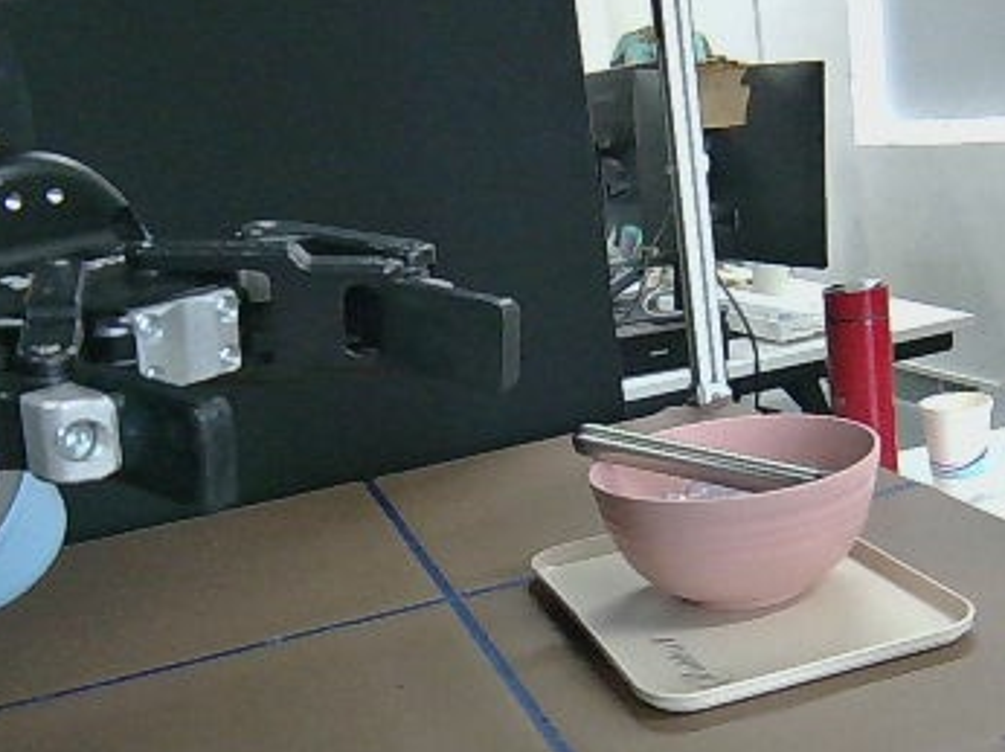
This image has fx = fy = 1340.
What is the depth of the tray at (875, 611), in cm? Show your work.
Real span ~ 25.7 cm
Edge pixels: (577, 620), (960, 633)
Span in pixels = sqrt((960 - 577)**2 + (633 - 620)**2) = 383 px
Distance from the camera = focal length * real span / span in pixels = 1340 * 25.7 / 383 = 89.9 cm
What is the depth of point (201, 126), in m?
1.274
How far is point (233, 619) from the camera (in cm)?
104.1
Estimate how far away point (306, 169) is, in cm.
131.6
